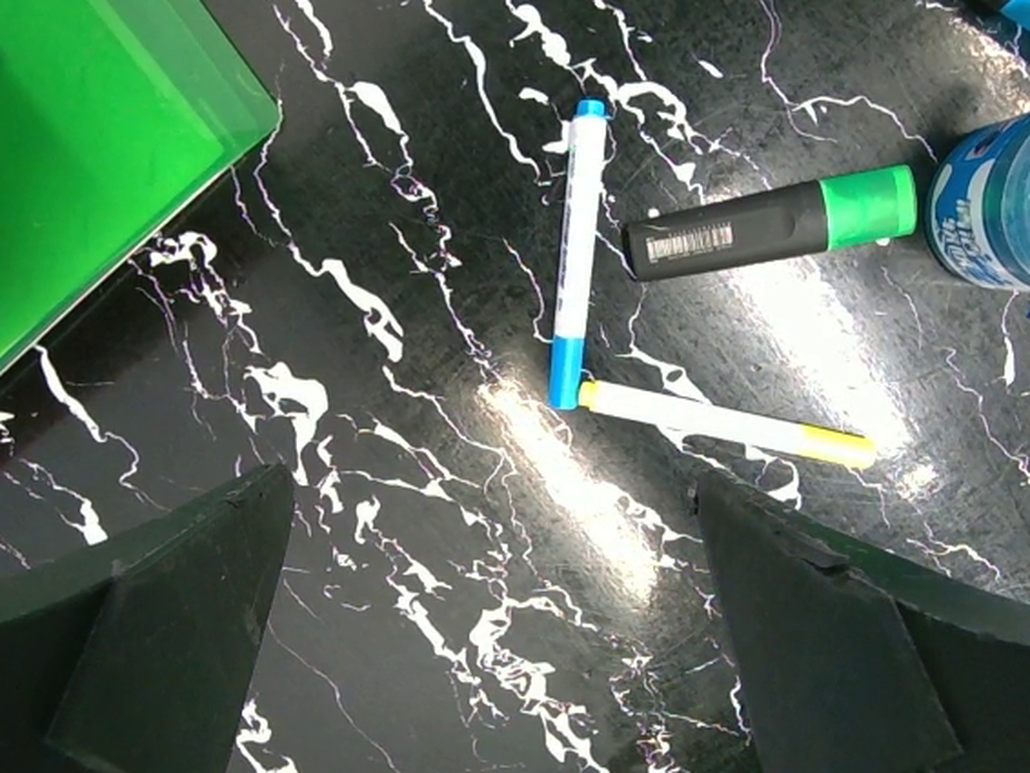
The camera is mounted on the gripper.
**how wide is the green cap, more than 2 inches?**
no

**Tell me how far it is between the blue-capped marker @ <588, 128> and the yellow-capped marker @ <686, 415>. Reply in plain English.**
It's about 4.8 inches.

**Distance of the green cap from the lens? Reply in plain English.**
It's 10.3 inches away.

